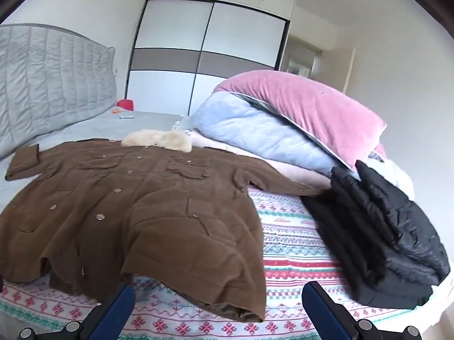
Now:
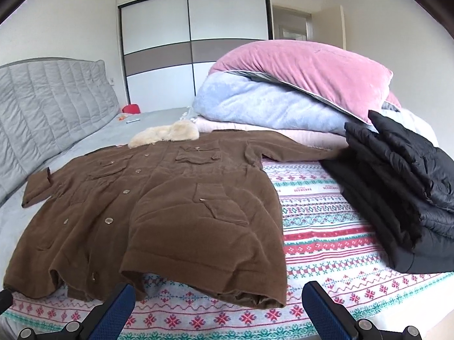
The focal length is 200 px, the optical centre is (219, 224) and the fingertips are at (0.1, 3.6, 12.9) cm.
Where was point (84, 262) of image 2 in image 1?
[74, 255]
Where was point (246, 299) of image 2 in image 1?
[230, 311]
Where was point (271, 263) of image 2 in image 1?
[254, 283]
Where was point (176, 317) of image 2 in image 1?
[164, 322]
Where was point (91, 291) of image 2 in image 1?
[80, 286]
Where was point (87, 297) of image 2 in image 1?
[74, 291]
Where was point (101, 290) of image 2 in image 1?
[89, 286]
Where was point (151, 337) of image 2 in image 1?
[140, 338]
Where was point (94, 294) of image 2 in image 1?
[83, 289]
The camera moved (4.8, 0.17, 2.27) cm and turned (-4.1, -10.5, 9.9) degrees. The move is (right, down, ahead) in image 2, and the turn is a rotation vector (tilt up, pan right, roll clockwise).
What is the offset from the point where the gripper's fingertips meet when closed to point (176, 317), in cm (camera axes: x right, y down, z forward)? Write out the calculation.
Match in image 1: (164, 322)
Lens distortion: significant, but it mostly cancels in the depth
Without the rotation = (164, 322) rotated by (4.1, 10.5, -9.9) degrees = (218, 307)
Parallax in x = 218 − 176 = 42 px
Pixels from centre = 218 − 219 = -1 px
Depth = (focal length × move right − pixels from centre × move ahead) ÷ parallax = (200 × 4.8 − (-1) × 2.27) ÷ 42 = (960 − (-2.27)) ÷ 42 = 962.27 ÷ 42 = 22.9 cm
Right of the camera ≈ -5.4 cm
Down from the camera ≈ 11.9 cm
Offset = (right, down, depth) − fingertips = (-5.4, 11.9, 22.9) − (0.1, 3.6, 12.9) = (-5.5, 8.3, 10.0) cm
Between the fingers? no
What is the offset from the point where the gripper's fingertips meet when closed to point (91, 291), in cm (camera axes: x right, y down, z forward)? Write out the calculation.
Match in image 1: (80, 286)
Lens distortion: significant, but it mostly cancels in the depth
Without the rotation = (80, 286) rotated by (4.1, 10.5, -9.9) degrees = (140, 283)
Parallax in x = 140 − 91 = 49 px
Pixels from centre = 140 − 219 = -79 px
Depth = (focal length × move right − pixels from centre × move ahead) ÷ parallax = (200 × 4.8 − (-79) × 2.27) ÷ 49 = (960 − (-179.33)) ÷ 49 = 1139.33 ÷ 49 = 23.3 cm
Right of the camera ≈ -18.6 cm
Down from the camera ≈ 9.8 cm
Offset = (right, down, depth) − fingertips = (-18.6, 9.8, 23.3) − (0.1, 3.6, 12.9) = (-18.7, 6.2, 10.4) cm
Between the fingers? no
